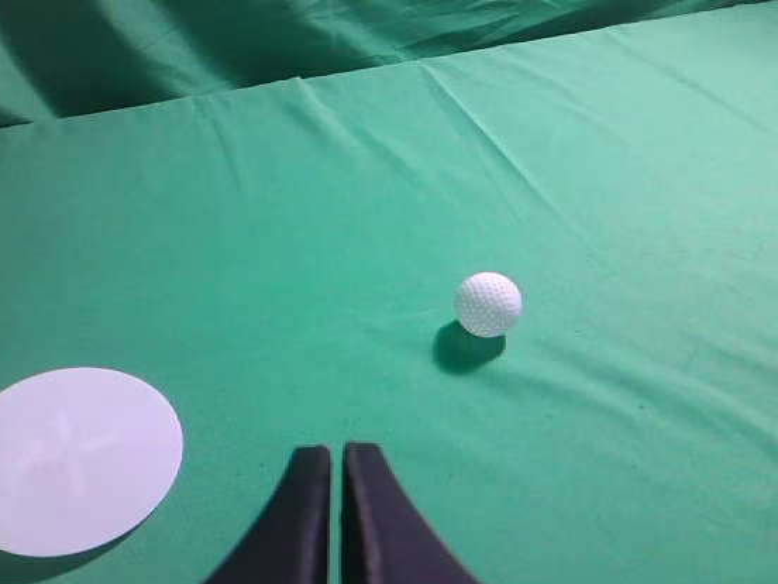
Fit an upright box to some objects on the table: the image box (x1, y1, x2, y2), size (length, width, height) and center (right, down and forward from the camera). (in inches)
- white golf ball: [455, 272, 521, 339]; [1.4, 1.1, 1.5]; [2.3, 0.5, 16.9] in

